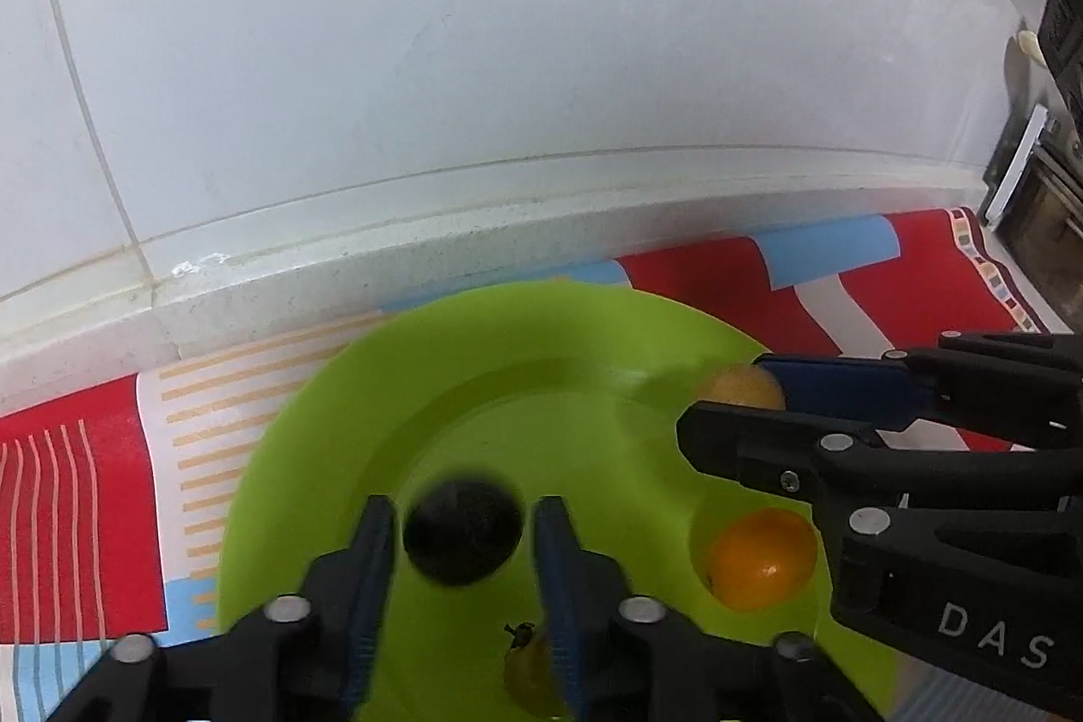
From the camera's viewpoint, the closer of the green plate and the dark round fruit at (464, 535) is the dark round fruit.
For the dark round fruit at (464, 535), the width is 2.7 cm.
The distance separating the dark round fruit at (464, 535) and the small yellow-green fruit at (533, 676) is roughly 4.1 cm.
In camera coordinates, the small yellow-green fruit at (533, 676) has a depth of 11.0 cm.
